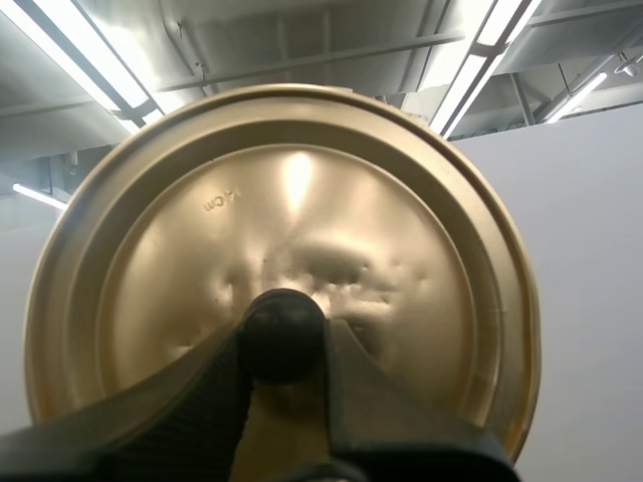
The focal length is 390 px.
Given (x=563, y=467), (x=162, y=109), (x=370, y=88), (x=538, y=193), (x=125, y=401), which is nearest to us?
(x=125, y=401)

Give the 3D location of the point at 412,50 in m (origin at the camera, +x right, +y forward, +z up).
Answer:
(0.479, 2.222, 1.084)

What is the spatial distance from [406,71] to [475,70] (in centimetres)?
41.4

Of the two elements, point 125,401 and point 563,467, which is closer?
point 125,401

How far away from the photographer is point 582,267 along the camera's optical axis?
378mm

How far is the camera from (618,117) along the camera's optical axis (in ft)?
1.42

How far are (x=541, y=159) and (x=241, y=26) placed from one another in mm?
1801

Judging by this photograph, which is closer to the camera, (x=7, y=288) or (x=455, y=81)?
(x=7, y=288)

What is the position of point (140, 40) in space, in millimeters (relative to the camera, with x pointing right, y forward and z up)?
(-871, 1787, 922)

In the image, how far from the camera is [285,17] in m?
1.82

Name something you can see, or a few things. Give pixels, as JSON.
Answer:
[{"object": "black knob", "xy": [281, 331]}, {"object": "round gold lid", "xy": [402, 231]}]

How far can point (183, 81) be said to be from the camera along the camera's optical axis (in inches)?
83.66

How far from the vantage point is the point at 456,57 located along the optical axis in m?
2.35

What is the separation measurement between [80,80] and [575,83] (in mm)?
3714

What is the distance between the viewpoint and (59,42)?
1452 millimetres

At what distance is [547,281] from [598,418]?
0.410 ft

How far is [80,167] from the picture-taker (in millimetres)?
2824

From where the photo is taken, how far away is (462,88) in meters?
2.44
